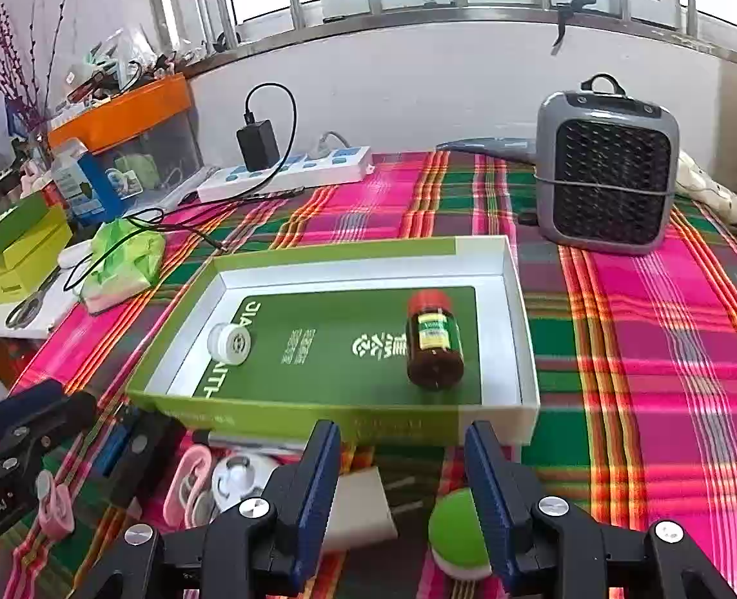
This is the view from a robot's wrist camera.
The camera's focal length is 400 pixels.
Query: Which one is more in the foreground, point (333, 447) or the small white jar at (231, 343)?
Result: point (333, 447)
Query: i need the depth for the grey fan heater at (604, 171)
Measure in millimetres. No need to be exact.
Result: 247
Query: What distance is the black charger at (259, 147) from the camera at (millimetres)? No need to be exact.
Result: 504
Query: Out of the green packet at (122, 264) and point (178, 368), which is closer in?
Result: point (178, 368)
